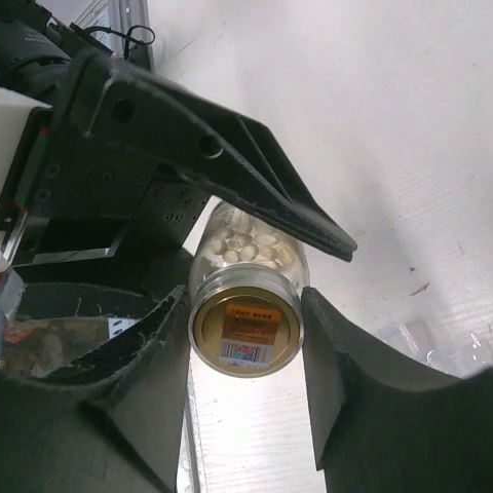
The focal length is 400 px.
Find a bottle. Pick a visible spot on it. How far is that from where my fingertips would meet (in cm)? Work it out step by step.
Where the fingertips would meet: at (248, 296), depth: about 14.9 cm
Bottle: at (249, 276), depth: about 13.2 cm
Forward = object depth - fingertip depth = 13.2 - 14.9 = -1.7 cm
Right of the fingertips: about 0.0 cm
Down from the fingertips: about -0.9 cm
Straight-line distance = sqrt(forward^2 + right^2 + down^2) = sqrt((-1.7)^2 + 0.0^2 + (-0.9)^2) = 1.9 cm
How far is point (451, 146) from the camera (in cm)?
30.6
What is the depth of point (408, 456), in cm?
5.7
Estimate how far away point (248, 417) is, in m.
0.35
